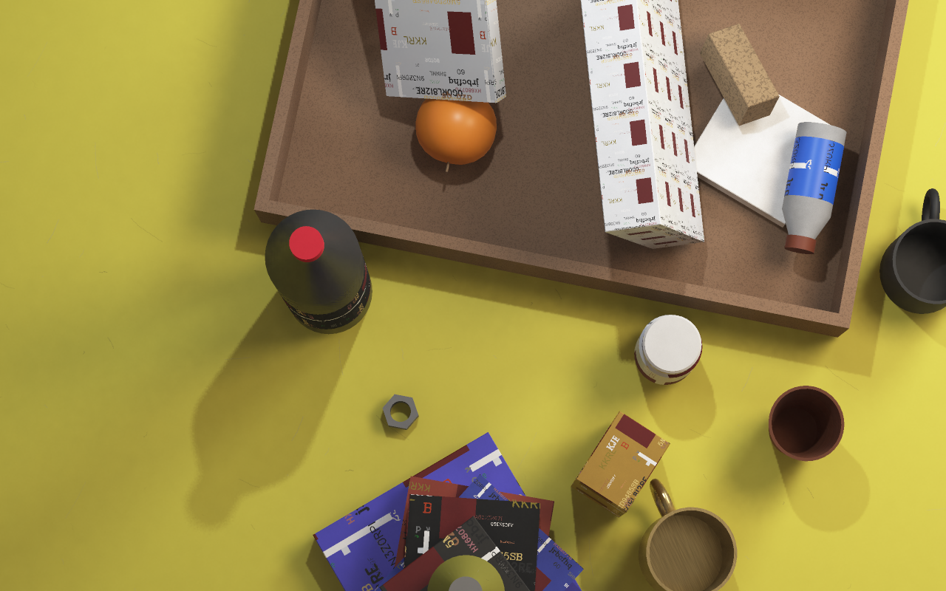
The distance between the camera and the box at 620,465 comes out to 2.2 metres.
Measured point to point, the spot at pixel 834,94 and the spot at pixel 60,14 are 0.8 metres apart.
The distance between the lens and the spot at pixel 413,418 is 2.3 metres.
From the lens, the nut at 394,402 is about 2.3 metres away.
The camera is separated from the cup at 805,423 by 2.3 metres.
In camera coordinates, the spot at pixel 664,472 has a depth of 2.3 metres.
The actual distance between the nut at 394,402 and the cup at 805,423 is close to 0.4 metres.
